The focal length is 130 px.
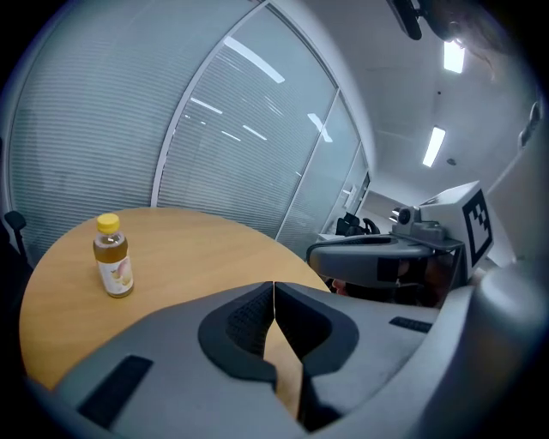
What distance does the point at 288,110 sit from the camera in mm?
808

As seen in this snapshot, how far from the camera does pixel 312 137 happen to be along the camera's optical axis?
1083 millimetres

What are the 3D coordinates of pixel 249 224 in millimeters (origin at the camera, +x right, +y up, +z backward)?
(-205, -34, -1088)

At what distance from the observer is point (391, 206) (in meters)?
3.065

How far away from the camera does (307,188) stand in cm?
136.3

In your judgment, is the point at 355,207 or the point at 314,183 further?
the point at 355,207

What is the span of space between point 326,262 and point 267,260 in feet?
1.592

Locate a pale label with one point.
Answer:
[117,273]

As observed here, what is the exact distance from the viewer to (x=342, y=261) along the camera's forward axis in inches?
3.65

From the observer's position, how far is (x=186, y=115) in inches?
18.92

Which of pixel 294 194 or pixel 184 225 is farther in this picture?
pixel 294 194

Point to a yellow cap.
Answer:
(107, 224)

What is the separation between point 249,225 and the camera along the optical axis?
1.090 meters

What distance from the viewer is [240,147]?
75.1 cm

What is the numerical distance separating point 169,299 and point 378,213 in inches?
186.87

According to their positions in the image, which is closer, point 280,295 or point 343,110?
point 280,295

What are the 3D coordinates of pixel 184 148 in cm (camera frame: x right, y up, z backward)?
(-47.0, 38.0, -56.1)

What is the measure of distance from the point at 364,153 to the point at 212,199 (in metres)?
2.722

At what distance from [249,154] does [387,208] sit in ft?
14.177
